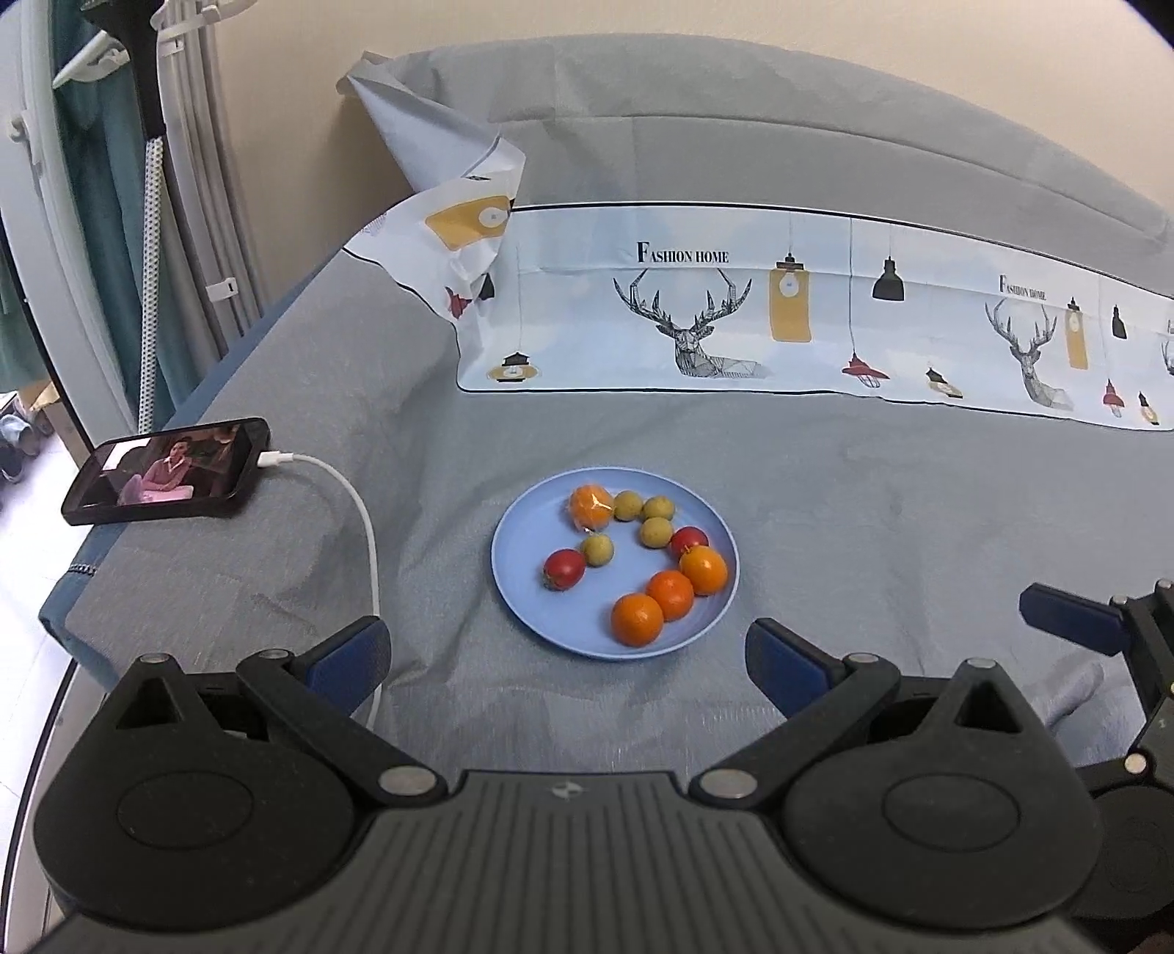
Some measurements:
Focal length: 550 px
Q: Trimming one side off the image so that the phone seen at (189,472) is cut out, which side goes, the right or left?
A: left
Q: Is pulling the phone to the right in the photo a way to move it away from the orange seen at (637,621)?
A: no
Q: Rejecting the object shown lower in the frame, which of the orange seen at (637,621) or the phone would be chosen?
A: the phone
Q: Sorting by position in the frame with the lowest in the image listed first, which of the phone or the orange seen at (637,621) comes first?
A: the orange
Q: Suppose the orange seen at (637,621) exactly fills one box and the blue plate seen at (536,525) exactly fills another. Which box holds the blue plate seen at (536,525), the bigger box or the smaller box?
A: the bigger box
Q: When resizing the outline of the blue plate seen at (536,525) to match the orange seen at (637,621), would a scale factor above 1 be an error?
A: yes
